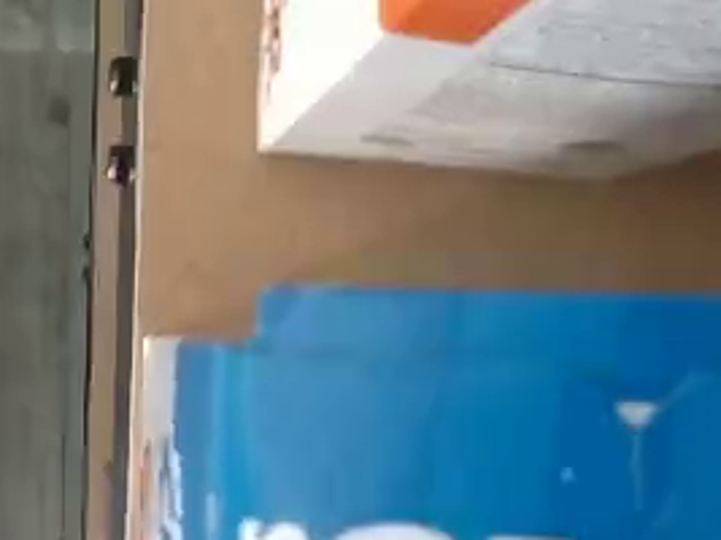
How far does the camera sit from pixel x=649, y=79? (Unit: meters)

0.212 meters

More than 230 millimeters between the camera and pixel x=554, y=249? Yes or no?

Yes

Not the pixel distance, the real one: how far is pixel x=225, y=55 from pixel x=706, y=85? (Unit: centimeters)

13.2 centimeters

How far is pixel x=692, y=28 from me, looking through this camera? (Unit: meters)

0.181 meters

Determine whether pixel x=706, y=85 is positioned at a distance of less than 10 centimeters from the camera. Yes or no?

No

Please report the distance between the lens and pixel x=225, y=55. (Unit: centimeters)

32.4 centimeters

